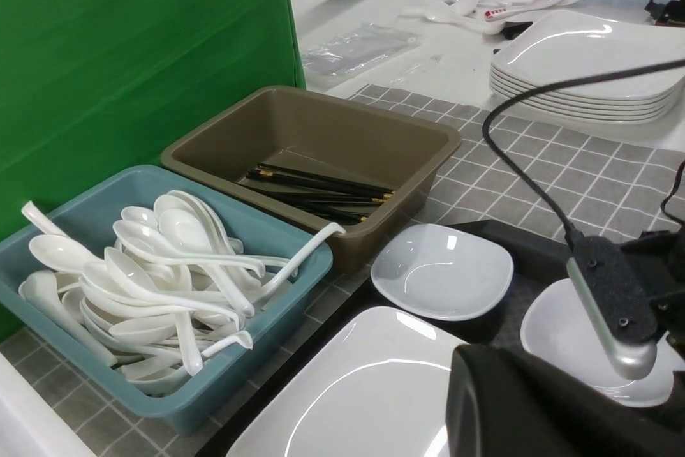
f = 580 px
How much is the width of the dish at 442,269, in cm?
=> Around 12.7 centimeters.
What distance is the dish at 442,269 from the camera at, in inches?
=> Around 23.9 inches.
